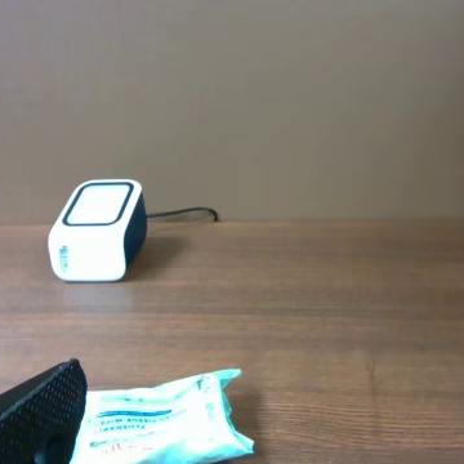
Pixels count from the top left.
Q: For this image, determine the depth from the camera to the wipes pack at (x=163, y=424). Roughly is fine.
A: 0.27 metres
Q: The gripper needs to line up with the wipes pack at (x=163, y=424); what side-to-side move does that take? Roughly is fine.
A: left 0.08 metres
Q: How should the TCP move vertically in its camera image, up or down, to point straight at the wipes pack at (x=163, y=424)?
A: down
